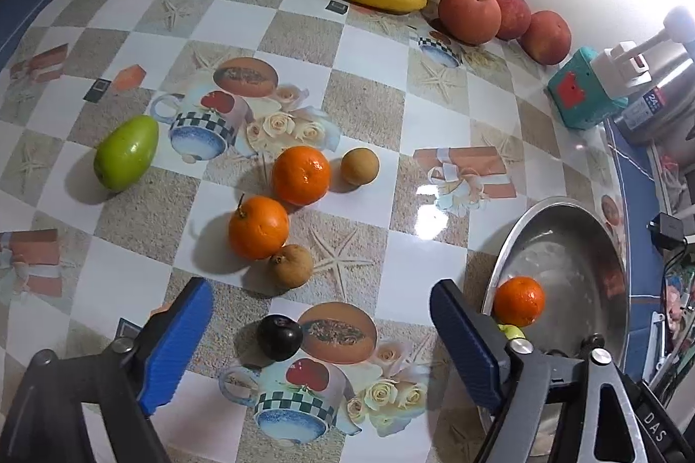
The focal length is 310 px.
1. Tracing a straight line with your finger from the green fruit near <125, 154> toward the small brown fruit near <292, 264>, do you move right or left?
right
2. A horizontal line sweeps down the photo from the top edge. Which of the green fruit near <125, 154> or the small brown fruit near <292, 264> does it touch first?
the green fruit
